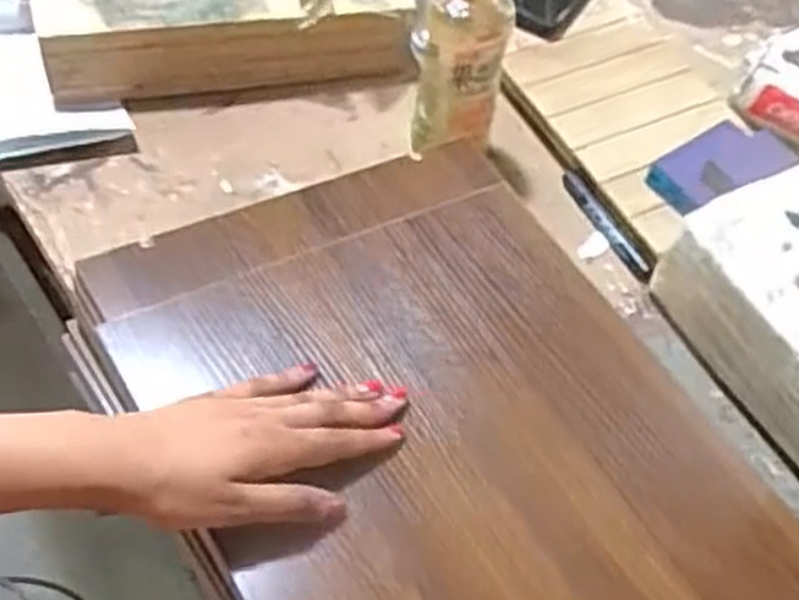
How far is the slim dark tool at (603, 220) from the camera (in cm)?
84.2
